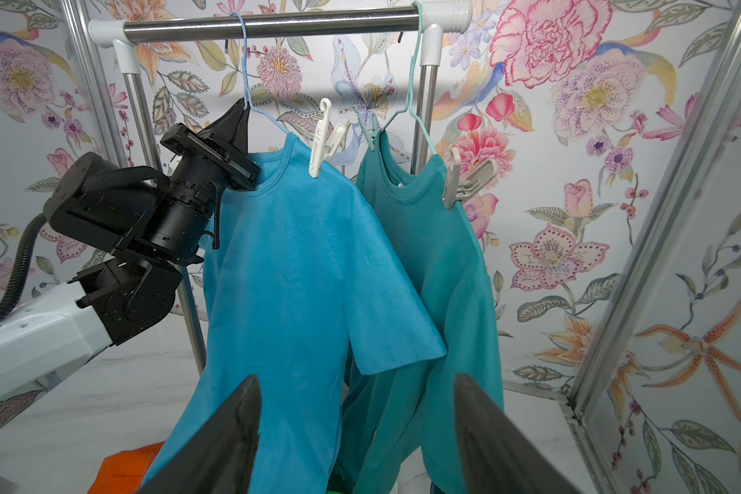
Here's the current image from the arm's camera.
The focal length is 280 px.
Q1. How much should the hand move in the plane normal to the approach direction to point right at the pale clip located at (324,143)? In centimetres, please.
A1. Left 3.8 centimetres, up 3.0 centimetres

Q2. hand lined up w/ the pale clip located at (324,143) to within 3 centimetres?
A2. No

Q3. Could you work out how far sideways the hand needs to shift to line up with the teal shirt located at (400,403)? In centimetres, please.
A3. Right 4.9 centimetres

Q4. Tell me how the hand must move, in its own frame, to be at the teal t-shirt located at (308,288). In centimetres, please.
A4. Left 6.5 centimetres, down 13.7 centimetres, forward 23.5 centimetres

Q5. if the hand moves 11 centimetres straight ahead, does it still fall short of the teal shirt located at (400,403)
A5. Yes

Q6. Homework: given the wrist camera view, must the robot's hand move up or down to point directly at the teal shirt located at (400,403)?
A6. Down

